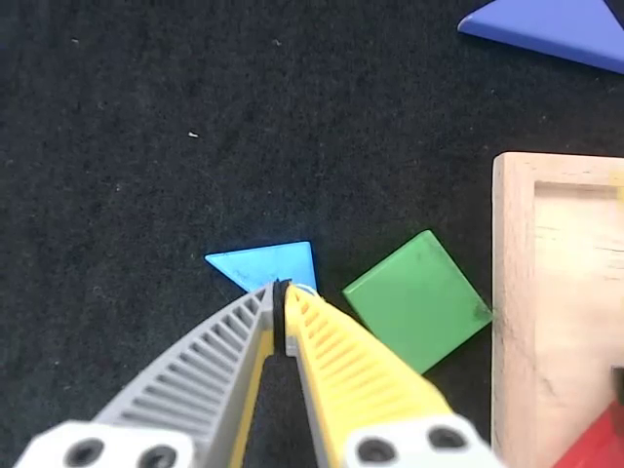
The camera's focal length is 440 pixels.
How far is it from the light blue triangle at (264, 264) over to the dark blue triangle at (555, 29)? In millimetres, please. roughly 129 mm
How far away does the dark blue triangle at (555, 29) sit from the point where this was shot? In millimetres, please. roughly 154 mm
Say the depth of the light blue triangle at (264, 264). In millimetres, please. roughly 141 mm
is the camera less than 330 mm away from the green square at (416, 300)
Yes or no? yes
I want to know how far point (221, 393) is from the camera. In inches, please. roughly 3.3 in
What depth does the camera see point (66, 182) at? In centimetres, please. roughly 15.0 cm
